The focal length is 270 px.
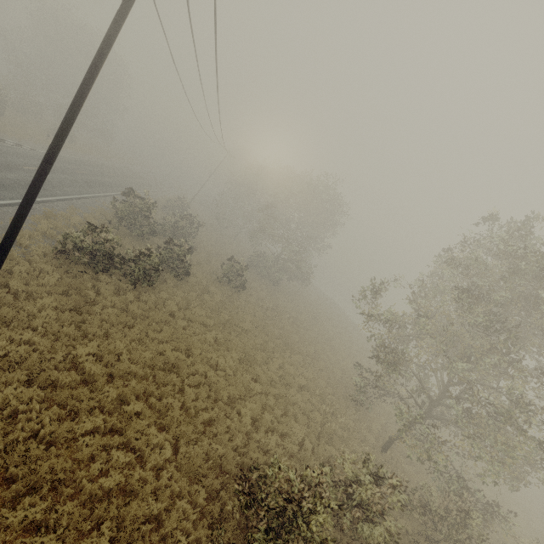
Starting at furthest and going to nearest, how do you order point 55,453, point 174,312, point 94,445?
1. point 174,312
2. point 94,445
3. point 55,453

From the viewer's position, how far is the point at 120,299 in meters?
13.4

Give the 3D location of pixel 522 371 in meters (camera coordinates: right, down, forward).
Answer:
(9.11, 3.63, 9.90)

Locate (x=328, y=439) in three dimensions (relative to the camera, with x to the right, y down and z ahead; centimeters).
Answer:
(290, 858, 1398)

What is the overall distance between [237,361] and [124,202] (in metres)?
14.8

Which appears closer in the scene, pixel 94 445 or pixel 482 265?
pixel 94 445

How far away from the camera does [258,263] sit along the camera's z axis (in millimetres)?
33656

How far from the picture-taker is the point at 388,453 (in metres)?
15.1

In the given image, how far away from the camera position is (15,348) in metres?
8.07

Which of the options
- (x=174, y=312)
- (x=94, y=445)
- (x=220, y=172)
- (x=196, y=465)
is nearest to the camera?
(x=94, y=445)

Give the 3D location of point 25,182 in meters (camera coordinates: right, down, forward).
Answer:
(-16.67, -6.07, 18.42)

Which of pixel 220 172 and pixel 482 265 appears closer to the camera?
pixel 482 265

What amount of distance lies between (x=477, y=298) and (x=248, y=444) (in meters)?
10.4

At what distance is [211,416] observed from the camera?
10453 mm

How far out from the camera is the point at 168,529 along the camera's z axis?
6598mm

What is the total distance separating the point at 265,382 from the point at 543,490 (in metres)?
33.0

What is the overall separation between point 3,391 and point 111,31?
9483 millimetres

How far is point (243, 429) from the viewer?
34.9ft

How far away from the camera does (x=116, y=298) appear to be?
13.0 meters

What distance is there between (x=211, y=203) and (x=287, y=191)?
29055 mm

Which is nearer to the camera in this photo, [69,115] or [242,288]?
[69,115]

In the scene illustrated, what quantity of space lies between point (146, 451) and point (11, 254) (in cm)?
1033
